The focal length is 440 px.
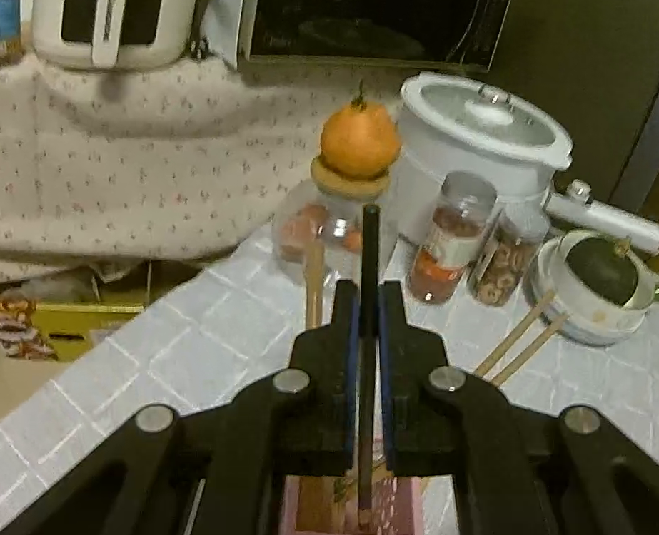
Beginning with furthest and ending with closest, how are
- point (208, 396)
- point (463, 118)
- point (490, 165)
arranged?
1. point (463, 118)
2. point (490, 165)
3. point (208, 396)

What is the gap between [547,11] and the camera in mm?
688

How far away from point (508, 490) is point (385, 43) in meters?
0.602

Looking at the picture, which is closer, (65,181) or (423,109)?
(423,109)

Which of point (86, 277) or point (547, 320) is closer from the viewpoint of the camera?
point (547, 320)

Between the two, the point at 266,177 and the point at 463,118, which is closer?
the point at 463,118

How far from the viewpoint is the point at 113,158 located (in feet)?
1.723

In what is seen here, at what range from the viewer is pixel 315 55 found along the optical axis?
51.8cm

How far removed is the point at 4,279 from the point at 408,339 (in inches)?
25.05

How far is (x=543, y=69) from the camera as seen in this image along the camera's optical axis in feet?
2.438

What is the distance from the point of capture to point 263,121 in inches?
23.55

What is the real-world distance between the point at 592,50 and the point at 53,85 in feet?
2.888

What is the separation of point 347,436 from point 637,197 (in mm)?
800

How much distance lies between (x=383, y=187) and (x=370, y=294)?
321 mm

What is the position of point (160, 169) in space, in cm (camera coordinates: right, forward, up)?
(-23.7, 56.9, 12.8)

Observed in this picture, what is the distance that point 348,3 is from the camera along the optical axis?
0.482m

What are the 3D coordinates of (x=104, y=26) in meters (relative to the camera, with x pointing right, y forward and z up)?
(-0.249, 0.372, 0.242)

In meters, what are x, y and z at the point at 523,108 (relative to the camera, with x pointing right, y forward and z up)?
(0.274, 0.545, 0.217)

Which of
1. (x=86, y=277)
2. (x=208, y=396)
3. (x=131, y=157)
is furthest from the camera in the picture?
(x=86, y=277)

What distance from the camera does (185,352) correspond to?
1.255ft

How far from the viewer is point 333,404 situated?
0.083 metres

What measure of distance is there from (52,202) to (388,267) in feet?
1.476

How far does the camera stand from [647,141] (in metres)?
0.596
